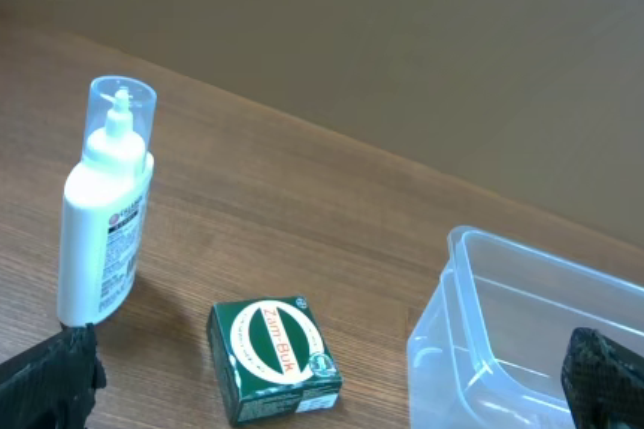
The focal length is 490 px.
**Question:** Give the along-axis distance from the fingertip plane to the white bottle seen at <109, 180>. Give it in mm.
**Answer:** The white bottle seen at <109, 180> is 135 mm ahead.

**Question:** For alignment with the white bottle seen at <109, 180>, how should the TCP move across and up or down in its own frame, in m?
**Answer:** Aligning the claw with the white bottle seen at <109, 180> in the gripper frame takes 0.106 m to the left and 0.029 m down.

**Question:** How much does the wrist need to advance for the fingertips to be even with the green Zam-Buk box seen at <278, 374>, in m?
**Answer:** Approximately 0.116 m.

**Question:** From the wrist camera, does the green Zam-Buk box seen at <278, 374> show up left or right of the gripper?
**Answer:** I'm going with left.

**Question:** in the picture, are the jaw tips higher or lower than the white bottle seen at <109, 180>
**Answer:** In the picture, the jaw tips appear lower than the white bottle seen at <109, 180>.

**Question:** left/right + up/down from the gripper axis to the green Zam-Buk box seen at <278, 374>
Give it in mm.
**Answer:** To center the green Zam-Buk box seen at <278, 374> on the tool axis, the gripper moves 29 mm to the left and 135 mm down.

